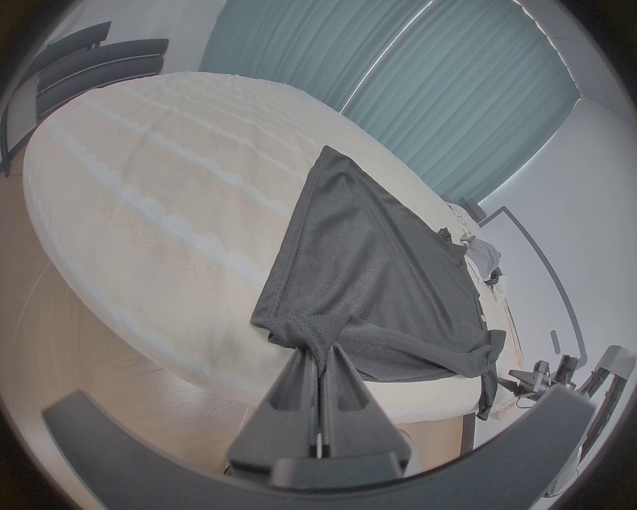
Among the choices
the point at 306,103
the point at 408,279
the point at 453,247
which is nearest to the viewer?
the point at 408,279

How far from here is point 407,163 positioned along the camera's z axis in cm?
141.9

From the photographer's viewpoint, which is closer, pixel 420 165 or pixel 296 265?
pixel 296 265

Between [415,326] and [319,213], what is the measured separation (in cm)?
16.3

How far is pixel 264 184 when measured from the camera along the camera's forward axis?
17.5cm

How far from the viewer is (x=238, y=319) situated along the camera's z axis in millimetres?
99

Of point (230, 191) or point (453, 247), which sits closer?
point (230, 191)

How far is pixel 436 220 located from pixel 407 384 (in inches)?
24.89

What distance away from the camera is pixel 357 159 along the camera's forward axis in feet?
1.35

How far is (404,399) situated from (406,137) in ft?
5.81

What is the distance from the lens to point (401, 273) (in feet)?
0.67

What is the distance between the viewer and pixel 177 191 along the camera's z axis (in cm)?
11.4

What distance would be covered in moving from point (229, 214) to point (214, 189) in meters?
0.03

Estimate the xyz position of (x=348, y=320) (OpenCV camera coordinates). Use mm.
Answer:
(23, 50, 125)

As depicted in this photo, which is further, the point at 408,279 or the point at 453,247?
the point at 453,247

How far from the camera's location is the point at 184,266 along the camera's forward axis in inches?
3.72

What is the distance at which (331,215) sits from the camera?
192mm

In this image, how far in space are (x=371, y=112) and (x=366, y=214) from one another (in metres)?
1.53

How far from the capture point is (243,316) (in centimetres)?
10.2

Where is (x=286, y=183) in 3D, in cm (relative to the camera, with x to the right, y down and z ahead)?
(-3.8, -8.6, 19.7)

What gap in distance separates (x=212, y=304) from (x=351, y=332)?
97 millimetres

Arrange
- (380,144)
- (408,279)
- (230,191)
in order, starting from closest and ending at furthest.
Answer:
(230,191), (408,279), (380,144)

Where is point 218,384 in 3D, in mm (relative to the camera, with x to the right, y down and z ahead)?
(-60, 77, 79)
